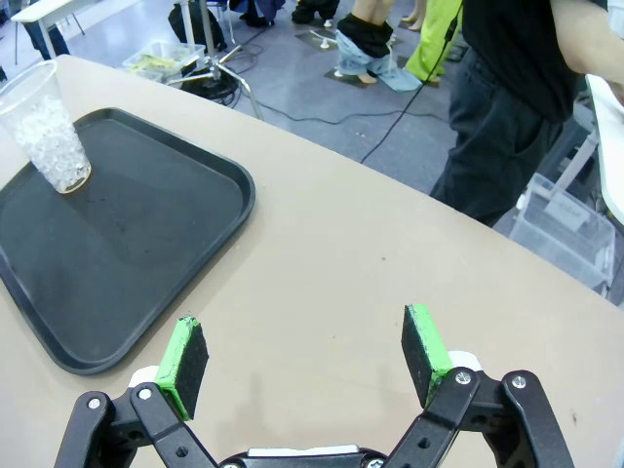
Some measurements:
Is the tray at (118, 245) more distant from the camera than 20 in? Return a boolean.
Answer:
False
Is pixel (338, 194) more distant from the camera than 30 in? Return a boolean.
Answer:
False
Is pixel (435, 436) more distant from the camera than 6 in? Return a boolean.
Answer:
False
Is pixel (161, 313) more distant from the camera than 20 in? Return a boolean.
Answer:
False
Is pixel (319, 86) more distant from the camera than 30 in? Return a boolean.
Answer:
True
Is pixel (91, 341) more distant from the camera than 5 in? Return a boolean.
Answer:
True
